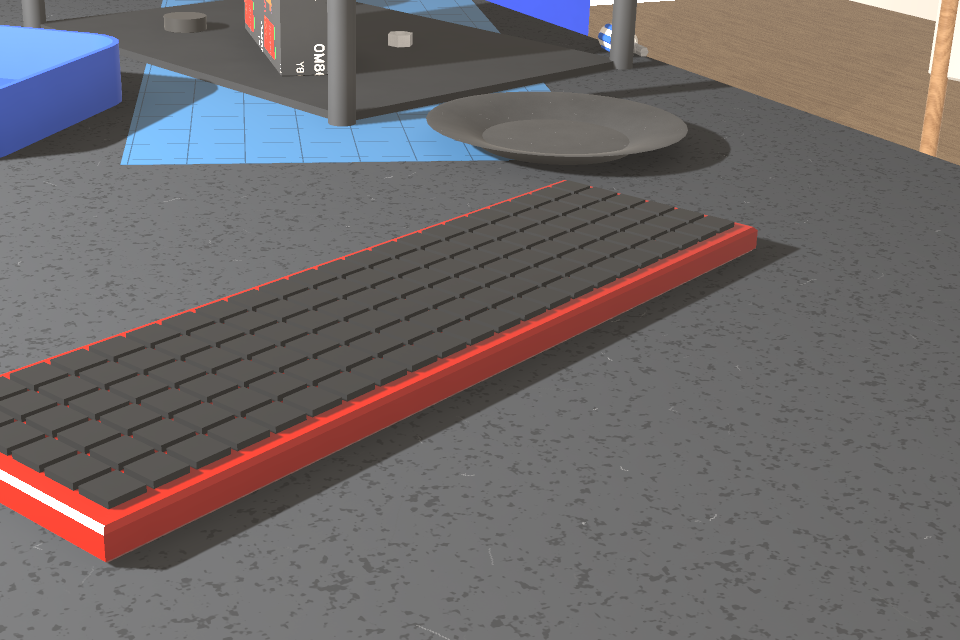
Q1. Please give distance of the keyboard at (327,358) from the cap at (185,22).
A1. ~0.749 m

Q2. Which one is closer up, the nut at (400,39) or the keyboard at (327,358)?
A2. the keyboard

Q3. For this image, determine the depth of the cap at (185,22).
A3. ~1.264 m

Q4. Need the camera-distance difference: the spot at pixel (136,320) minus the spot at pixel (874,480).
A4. ~0.124 m

